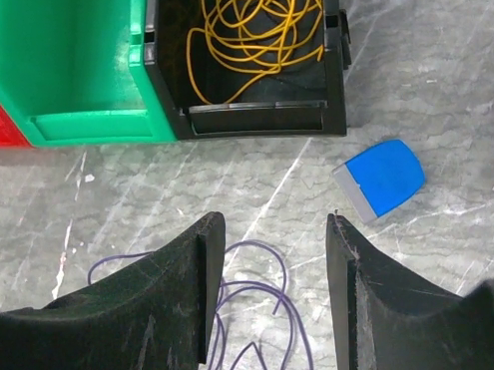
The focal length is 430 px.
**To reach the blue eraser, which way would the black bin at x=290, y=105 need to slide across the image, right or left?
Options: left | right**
right

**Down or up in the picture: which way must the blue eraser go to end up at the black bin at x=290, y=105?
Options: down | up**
up

